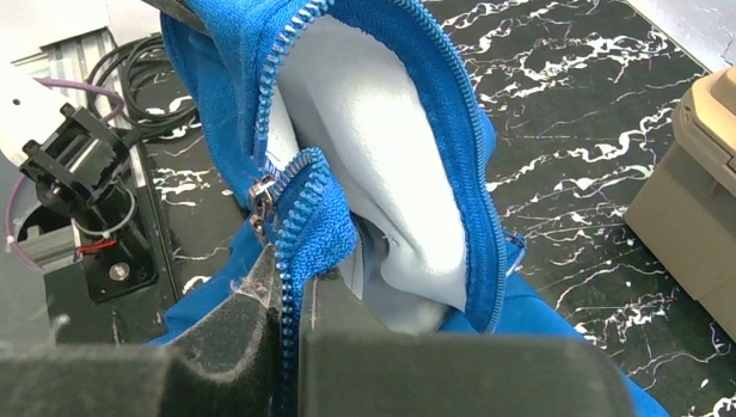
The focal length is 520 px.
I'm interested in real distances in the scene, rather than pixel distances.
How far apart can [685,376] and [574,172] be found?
231mm

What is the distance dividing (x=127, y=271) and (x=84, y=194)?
112 millimetres

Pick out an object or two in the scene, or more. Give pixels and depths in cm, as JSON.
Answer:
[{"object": "slider", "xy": [262, 191], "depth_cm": 12.2}, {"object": "teeth", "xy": [459, 84], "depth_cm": 14.7}]

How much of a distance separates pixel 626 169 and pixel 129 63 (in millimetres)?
640

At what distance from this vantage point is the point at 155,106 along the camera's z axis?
64.8 cm

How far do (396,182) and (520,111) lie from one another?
54.7 cm

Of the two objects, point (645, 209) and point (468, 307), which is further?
point (645, 209)

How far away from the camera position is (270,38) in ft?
0.338

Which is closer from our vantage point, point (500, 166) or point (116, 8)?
point (500, 166)

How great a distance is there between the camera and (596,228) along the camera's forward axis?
0.567 meters

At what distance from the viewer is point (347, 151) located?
0.470 feet

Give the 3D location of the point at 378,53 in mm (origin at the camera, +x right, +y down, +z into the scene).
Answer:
(3, -43, 142)

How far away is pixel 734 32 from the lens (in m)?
0.678

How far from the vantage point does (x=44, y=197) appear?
17.49 inches

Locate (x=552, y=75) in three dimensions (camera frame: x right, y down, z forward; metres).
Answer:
(0.238, -0.173, 0.687)

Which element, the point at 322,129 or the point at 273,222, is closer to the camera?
the point at 273,222

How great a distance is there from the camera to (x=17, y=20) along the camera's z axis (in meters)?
0.656

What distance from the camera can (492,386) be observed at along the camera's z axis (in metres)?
0.033
